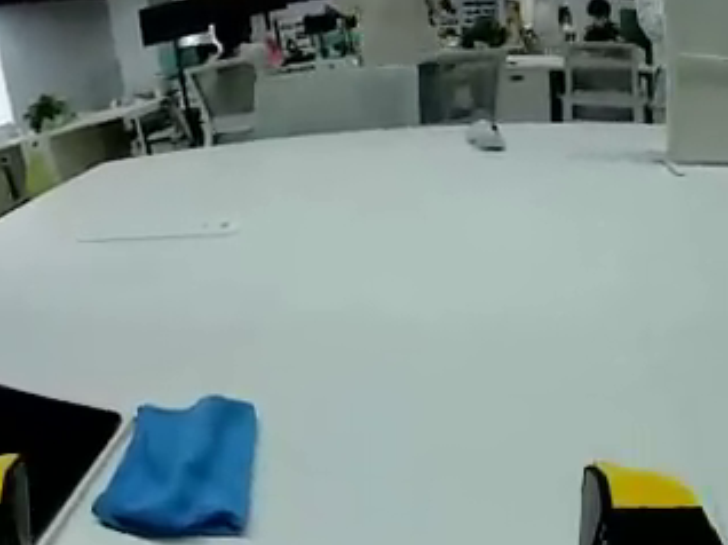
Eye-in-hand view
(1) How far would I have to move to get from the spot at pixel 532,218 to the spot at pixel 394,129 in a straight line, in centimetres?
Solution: Estimated: 71.6 cm.
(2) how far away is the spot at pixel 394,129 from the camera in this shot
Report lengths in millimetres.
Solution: The spot at pixel 394,129 sits about 1224 mm away.
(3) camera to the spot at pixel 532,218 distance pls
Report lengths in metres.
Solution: Maybe 0.590 m.
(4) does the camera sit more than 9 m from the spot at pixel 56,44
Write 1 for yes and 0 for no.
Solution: 0
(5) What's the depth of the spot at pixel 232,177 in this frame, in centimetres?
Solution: 90.1 cm from the camera.
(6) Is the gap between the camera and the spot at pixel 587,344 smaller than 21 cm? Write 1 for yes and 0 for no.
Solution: 0
